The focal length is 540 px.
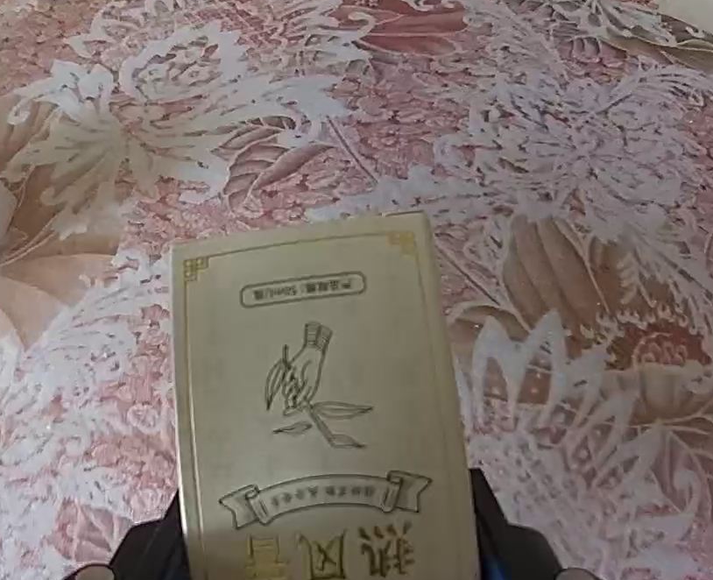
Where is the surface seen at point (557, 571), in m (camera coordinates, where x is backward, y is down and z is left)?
(-0.077, 0.046, -0.034)

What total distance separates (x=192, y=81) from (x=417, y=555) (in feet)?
0.797

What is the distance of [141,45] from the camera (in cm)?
26.3

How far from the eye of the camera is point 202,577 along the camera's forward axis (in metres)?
0.081

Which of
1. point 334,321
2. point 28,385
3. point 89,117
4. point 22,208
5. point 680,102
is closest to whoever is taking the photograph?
point 334,321

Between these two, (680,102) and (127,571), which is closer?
(127,571)

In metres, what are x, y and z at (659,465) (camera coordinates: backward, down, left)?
(-0.178, 0.065, -0.118)

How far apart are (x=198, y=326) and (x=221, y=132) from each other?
6.42 inches

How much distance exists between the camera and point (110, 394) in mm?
184

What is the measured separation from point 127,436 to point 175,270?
0.107 meters

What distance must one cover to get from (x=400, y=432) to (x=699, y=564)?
16.8cm

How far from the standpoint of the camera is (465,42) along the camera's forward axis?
0.270 m

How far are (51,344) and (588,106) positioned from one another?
0.278 meters

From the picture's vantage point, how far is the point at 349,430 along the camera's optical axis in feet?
0.292

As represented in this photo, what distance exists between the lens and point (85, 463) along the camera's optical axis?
0.172 m

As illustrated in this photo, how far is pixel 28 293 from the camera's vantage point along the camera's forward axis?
0.657ft

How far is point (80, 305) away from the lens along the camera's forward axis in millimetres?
198

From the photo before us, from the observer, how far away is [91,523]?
162mm

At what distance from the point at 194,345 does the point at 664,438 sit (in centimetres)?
18.1

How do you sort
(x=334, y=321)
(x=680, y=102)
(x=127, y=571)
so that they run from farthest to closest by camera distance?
(x=680, y=102), (x=334, y=321), (x=127, y=571)

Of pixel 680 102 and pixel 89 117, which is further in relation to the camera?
pixel 680 102

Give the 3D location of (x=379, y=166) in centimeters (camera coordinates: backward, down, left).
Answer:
(-22.8, -5.3, -1.0)

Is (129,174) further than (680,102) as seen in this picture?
No
